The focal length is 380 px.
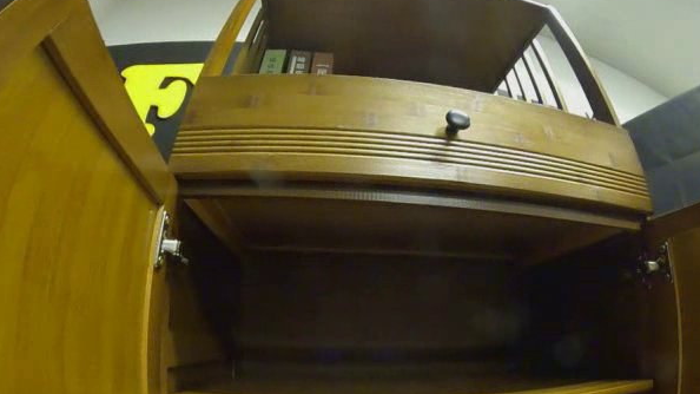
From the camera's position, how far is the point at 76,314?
0.533 feet

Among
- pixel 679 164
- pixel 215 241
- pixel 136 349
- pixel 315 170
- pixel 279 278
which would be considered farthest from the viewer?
pixel 679 164

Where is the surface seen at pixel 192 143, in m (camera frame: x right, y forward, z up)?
(-0.157, 0.358, 0.068)

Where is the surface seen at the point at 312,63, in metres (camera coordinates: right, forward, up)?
(-0.077, 0.733, 0.316)

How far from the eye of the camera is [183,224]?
361 mm

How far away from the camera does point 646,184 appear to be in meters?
0.396

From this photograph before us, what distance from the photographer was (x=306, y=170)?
0.351 meters

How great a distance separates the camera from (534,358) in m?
0.584

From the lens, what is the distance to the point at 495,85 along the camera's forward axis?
90.7cm

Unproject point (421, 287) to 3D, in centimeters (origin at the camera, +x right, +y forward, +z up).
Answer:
(13.0, 65.8, -18.4)

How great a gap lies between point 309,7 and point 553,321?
2.764ft

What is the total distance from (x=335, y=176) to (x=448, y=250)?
362mm

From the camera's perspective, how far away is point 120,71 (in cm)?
92.0

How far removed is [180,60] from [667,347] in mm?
1278

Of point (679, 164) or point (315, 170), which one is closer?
point (315, 170)

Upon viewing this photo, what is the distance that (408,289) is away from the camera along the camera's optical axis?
656mm

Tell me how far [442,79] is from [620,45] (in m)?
2.111

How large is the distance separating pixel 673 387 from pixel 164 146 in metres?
1.062

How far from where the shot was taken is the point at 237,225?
1.741 ft

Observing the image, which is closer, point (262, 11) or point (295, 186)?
point (295, 186)

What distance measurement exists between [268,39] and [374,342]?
75.1 cm

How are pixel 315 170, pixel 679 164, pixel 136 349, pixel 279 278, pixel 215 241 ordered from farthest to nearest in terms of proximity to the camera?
pixel 679 164, pixel 279 278, pixel 215 241, pixel 315 170, pixel 136 349

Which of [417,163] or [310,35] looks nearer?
[417,163]
